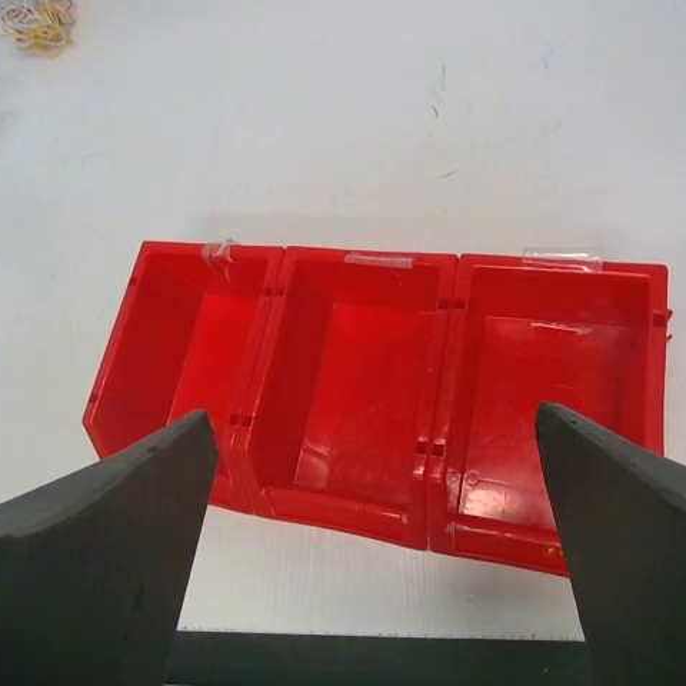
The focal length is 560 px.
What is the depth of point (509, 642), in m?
0.344
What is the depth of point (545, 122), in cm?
45.6
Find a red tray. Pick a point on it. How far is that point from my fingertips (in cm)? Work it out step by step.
Where the fingertips would meet: at (375, 416), depth ≈ 14.9 cm
Red tray: at (436, 336), depth ≈ 33.4 cm
Forward = object depth − fingertip depth = 33.4 − 14.9 = 18.5 cm
Right of the fingertips ≈ 3.5 cm
Down from the fingertips ≈ -2.6 cm
Straight-line distance = √(forward² + right² + down²) = √(18.5² + 3.5² + (-2.6)²) = 19.0 cm
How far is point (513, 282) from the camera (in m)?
0.348
